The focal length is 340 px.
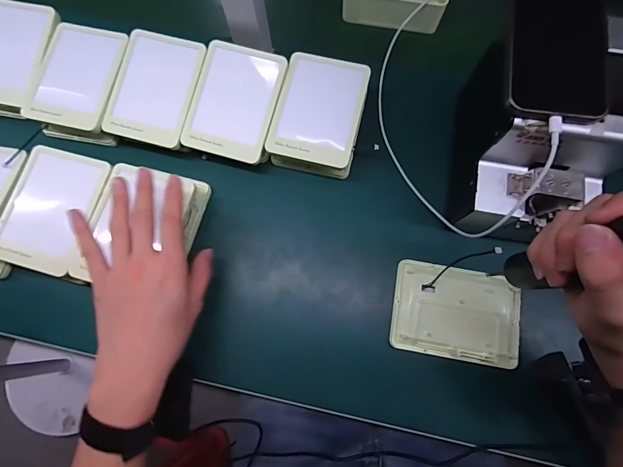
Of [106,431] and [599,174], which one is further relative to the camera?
[599,174]

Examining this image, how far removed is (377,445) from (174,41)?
58.2 centimetres

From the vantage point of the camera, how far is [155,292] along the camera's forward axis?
0.30 m

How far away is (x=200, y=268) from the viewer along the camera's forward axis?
35.5cm

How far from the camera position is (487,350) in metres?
0.36

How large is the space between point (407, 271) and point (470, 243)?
79 mm

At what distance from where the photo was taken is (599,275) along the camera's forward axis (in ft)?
0.64

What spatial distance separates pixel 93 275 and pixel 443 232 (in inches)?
14.54

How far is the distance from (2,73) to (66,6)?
9.50 inches

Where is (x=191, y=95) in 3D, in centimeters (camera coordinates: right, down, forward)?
(-14.6, -16.8, 41.8)

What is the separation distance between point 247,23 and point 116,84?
6.99 inches

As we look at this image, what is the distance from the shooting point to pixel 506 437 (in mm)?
357

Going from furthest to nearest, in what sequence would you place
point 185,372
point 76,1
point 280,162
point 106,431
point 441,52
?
point 76,1
point 441,52
point 280,162
point 185,372
point 106,431

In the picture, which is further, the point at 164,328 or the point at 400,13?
the point at 400,13

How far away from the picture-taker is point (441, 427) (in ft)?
1.20

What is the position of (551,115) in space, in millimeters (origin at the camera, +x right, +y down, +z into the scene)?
(195, -96, 279)

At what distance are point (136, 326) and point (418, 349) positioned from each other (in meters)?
0.28

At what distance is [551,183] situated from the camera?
1.034ft

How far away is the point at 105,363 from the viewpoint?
289 millimetres

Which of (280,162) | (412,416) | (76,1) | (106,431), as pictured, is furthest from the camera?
(76,1)

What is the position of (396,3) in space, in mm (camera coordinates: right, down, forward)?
(115, -313, 468)

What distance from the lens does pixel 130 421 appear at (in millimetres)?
278

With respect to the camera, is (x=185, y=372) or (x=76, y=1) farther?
(x=76, y=1)
